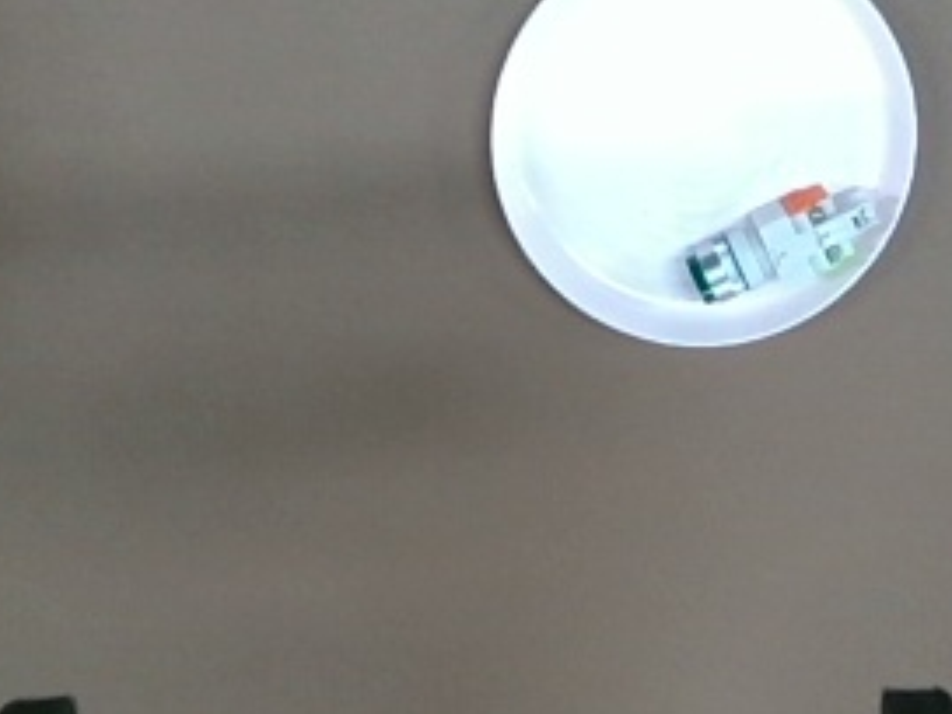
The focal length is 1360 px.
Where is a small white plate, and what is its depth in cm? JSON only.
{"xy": [708, 71], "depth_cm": 60.4}
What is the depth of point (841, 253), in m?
0.59
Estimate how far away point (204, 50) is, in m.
0.61
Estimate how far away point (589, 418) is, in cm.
63.8
